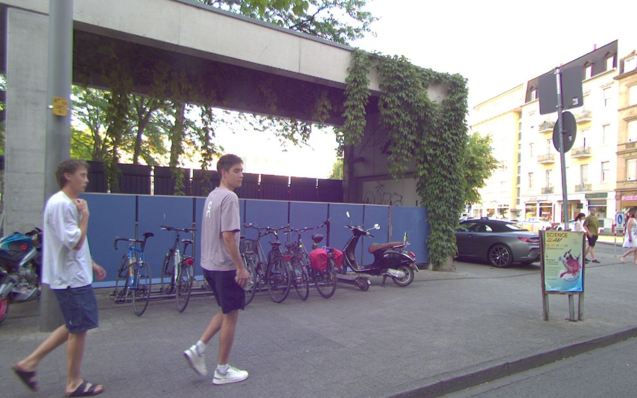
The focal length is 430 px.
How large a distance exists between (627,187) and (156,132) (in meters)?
45.8

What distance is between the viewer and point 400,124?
34.4 feet

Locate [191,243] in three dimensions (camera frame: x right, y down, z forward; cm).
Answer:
(-106, 36, 353)

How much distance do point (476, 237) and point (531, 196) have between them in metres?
52.4

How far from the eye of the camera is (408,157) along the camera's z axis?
1220 cm

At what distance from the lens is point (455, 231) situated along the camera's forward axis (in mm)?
13861

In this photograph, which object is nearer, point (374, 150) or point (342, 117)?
point (342, 117)

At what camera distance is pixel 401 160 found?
10865 mm

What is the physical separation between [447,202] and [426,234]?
38.2 inches

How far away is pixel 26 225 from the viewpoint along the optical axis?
303cm

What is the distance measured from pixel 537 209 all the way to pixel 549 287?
5938 centimetres

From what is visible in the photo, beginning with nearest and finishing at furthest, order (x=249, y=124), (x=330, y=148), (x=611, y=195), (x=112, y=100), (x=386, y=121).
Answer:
(x=112, y=100) < (x=386, y=121) < (x=330, y=148) < (x=249, y=124) < (x=611, y=195)

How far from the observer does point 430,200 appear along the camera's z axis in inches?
440

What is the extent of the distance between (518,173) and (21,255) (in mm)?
66970

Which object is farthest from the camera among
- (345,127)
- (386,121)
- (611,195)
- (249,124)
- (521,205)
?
(521,205)

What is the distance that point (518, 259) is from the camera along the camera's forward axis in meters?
14.0

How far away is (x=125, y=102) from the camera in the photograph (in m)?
8.41

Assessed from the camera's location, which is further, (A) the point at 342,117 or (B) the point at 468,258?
(B) the point at 468,258

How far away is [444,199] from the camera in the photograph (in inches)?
443

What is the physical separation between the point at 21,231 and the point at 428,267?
9.49 m

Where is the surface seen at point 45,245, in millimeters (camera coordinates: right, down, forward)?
(-1964, 322, 3045)

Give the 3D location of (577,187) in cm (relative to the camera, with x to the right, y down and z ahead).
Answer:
(3062, -129, 5145)

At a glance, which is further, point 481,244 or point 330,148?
point 330,148
